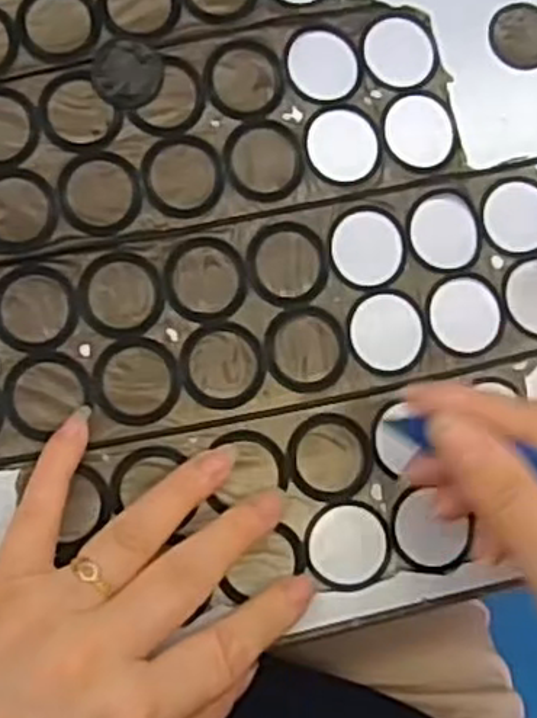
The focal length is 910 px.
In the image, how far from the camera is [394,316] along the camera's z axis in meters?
0.364

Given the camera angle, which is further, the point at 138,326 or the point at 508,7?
the point at 508,7

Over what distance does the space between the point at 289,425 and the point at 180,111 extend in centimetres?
12.9

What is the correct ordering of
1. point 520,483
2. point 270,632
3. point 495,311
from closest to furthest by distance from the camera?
point 520,483 → point 270,632 → point 495,311

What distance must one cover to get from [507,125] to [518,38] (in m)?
0.037

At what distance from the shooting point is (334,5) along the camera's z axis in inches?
14.46

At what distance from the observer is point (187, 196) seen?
0.350m

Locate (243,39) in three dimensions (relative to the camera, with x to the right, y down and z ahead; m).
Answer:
(-0.010, -0.128, 0.357)

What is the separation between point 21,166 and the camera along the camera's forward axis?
0.337m

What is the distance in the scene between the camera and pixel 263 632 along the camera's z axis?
1.069 feet

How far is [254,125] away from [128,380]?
0.112 m

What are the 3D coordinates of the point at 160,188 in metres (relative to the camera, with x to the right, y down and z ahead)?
(-0.042, -0.066, 0.348)

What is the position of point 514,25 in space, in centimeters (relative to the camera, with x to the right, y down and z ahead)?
(10.1, -13.8, 38.0)

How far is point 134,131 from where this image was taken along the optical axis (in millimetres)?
347

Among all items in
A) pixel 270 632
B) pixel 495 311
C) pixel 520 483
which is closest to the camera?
pixel 520 483

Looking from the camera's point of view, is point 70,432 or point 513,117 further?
point 513,117

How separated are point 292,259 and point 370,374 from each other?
54 mm

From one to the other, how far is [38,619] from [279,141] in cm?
19.7

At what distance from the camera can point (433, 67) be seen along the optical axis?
373 mm

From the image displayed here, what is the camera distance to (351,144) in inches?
14.29

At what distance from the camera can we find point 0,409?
1.092 feet

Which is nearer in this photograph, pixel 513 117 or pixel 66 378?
pixel 66 378

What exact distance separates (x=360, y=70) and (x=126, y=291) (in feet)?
0.428
